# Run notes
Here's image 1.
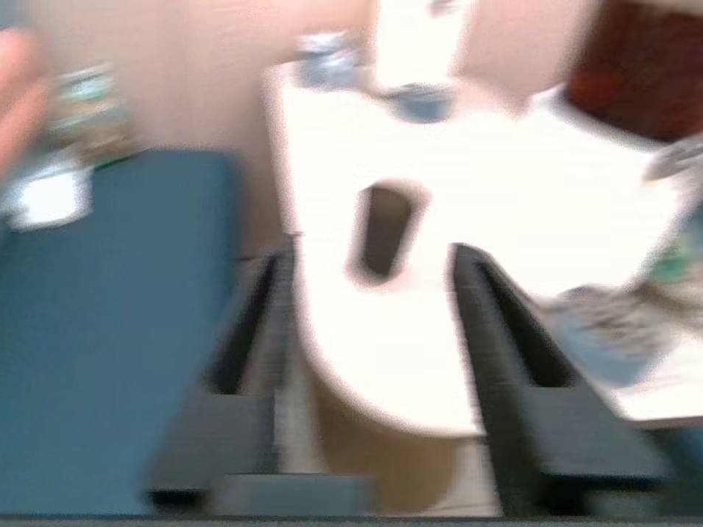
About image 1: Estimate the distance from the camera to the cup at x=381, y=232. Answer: about 0.587 metres
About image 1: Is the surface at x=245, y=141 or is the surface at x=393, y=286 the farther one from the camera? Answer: the surface at x=245, y=141
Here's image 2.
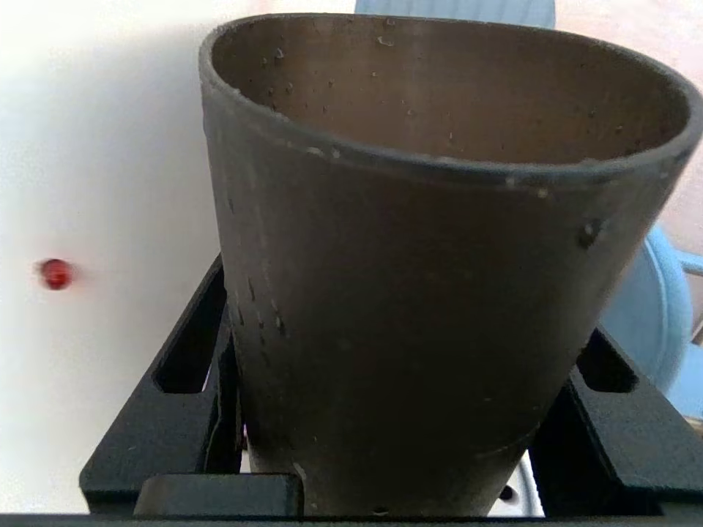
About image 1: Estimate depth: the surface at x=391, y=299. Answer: about 0.623 metres
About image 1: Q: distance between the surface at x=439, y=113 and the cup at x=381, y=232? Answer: about 0.650 metres
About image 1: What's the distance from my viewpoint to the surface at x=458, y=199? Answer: about 0.856 metres
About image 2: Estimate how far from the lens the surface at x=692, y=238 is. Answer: about 1.146 metres
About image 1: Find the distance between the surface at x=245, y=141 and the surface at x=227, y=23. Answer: about 0.314 metres
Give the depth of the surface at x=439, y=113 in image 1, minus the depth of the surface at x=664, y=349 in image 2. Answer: 0.558 metres
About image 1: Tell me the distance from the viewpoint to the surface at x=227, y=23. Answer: about 1.163 metres
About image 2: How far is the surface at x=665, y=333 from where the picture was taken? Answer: about 0.570 metres
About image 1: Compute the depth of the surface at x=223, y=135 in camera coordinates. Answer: about 1.342 metres
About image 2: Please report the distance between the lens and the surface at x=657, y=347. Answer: about 0.574 metres
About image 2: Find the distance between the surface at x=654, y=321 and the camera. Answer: about 0.582 metres
